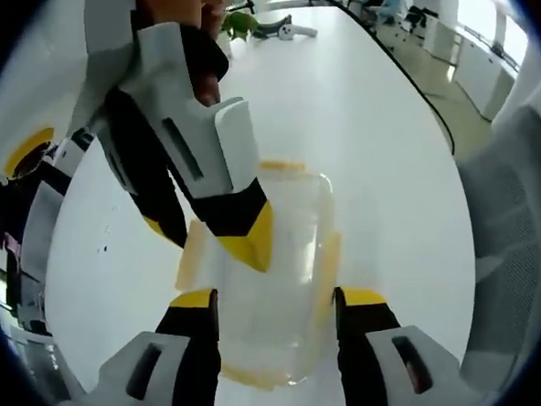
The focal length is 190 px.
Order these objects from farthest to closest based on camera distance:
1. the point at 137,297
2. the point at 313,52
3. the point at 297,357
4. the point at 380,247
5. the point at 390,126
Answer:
1. the point at 313,52
2. the point at 390,126
3. the point at 137,297
4. the point at 380,247
5. the point at 297,357

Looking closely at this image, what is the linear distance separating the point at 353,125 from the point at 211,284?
29.2cm

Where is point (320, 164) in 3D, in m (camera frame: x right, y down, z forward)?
(0.064, -0.050, 0.241)

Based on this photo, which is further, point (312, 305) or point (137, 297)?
point (137, 297)

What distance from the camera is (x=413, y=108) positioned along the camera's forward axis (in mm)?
251

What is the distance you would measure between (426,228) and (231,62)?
0.619 metres

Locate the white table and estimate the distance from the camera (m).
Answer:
(381, 135), 0.240 m

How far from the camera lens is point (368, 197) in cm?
20.7

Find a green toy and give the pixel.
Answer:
(238, 22)

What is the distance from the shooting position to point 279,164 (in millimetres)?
254

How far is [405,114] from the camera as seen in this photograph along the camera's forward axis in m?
0.248

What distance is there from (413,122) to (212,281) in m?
0.382

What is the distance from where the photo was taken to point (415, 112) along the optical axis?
0.811ft

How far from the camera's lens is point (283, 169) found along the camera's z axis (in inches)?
9.81

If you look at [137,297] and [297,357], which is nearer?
[297,357]

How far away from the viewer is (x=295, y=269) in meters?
0.193

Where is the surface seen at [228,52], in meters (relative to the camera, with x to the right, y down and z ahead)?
(-0.121, -0.420, 0.415)

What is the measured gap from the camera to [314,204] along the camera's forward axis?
8.64 inches

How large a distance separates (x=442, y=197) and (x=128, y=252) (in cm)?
47.7
